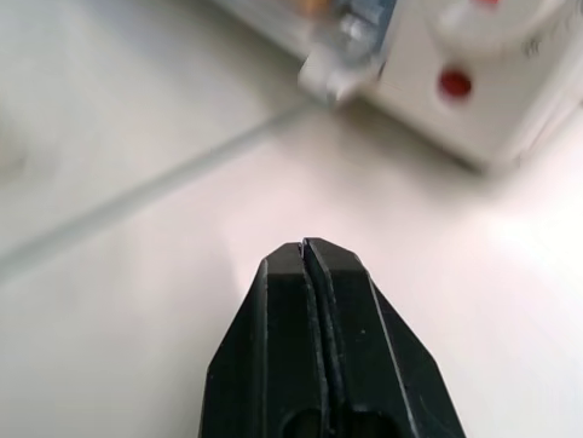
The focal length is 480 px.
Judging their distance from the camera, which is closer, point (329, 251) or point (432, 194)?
point (329, 251)

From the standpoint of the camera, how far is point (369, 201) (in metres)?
0.178

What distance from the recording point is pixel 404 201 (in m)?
0.180

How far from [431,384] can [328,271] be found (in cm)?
2.2

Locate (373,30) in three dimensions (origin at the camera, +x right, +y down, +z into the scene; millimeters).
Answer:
(30, -70, 178)

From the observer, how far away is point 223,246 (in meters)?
0.154

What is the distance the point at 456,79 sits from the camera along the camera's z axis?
162 mm

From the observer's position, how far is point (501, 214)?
0.182m

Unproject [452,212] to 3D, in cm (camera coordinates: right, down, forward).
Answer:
(6.0, -0.3, 18.0)

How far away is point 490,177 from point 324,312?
0.150 meters

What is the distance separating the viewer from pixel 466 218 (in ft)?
0.586

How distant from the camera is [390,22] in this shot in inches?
6.71

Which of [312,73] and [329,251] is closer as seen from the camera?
[329,251]

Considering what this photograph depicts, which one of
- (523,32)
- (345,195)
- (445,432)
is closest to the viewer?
(445,432)

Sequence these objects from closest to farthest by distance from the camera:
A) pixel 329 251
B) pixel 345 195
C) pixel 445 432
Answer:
pixel 445 432 → pixel 329 251 → pixel 345 195

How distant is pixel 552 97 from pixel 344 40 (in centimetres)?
7.5

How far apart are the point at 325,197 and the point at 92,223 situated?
8.1 cm

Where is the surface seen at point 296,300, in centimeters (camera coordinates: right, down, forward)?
(0.1, 1.2, 7.1)

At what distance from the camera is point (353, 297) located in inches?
2.78

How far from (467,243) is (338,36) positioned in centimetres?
9.1

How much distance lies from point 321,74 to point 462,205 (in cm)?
7.3

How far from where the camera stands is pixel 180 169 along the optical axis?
17.7cm

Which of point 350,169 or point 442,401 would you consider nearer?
point 442,401
